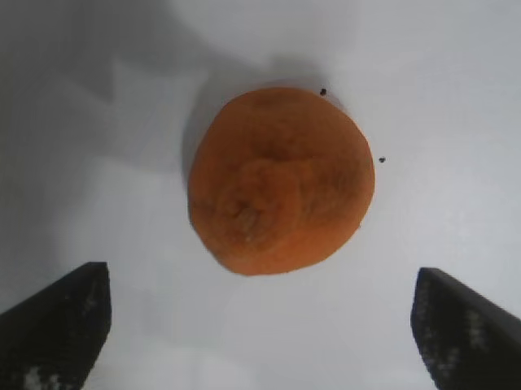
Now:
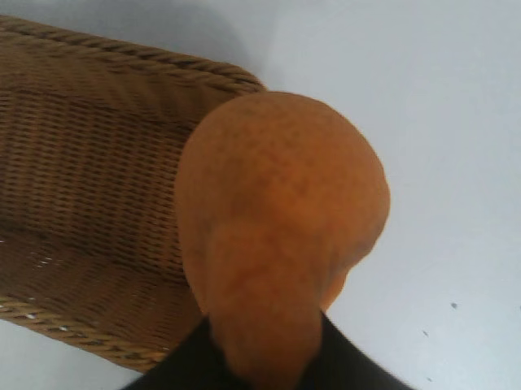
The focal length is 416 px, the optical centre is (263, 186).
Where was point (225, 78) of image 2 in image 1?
out of view
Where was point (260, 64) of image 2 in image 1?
out of view
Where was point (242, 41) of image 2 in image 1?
out of view
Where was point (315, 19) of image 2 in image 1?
out of view
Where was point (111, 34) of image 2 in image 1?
out of view
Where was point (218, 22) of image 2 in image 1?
out of view
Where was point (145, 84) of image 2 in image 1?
out of view
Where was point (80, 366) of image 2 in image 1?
out of view
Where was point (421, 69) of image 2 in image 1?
out of view
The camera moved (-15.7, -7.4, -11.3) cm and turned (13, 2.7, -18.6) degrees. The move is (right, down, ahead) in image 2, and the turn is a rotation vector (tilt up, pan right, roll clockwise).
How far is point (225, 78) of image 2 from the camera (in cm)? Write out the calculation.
Same point in image 1: out of view, so can't triangulate
Depth ≈ 24.8 cm
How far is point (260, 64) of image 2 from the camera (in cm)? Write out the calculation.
Same point in image 1: out of view, so can't triangulate
Depth ≈ 32.6 cm
